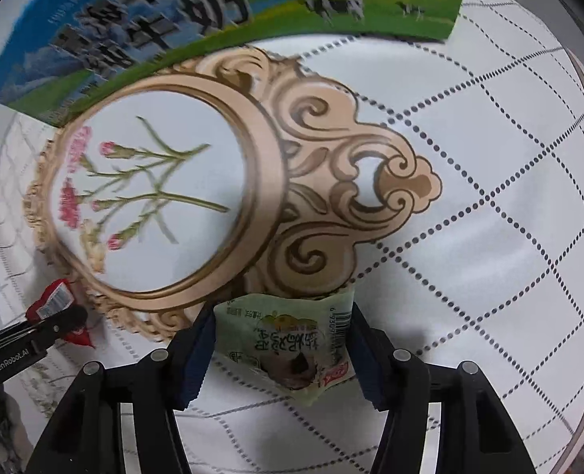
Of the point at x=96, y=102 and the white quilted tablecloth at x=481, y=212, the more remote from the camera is the point at x=96, y=102.
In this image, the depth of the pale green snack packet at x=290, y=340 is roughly 9.0 cm.
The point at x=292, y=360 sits 9.0 cm from the camera.
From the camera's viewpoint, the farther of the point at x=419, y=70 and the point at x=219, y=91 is the point at x=219, y=91.
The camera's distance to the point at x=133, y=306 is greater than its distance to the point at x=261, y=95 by 2.8 cm.
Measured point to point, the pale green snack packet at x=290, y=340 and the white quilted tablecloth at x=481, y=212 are 11.0 cm apart.
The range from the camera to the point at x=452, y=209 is 10.1 cm.
